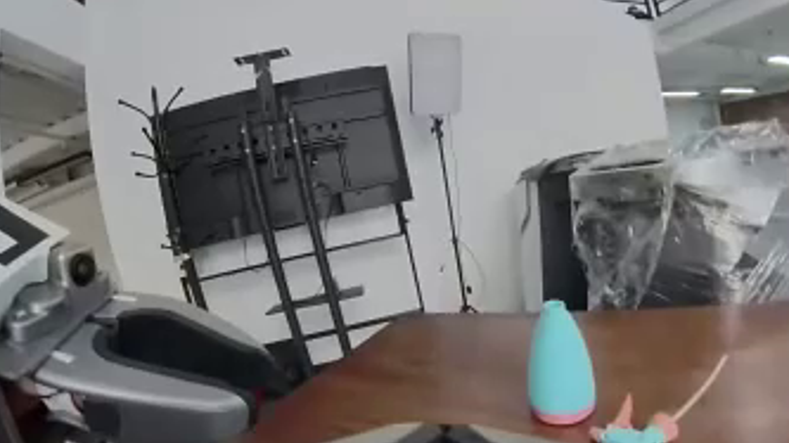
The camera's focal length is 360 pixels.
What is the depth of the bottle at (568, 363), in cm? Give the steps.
Real size ≈ 7.1 cm
Endpoints: (529, 363), (591, 363)
Size in pixels = 591 − 529 = 62 px
Distance = focal length × real size ÷ size in pixels = 360 × 7.1 ÷ 62 = 41.2 cm
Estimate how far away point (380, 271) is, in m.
1.790
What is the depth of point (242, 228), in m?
1.467
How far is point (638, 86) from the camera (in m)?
2.244
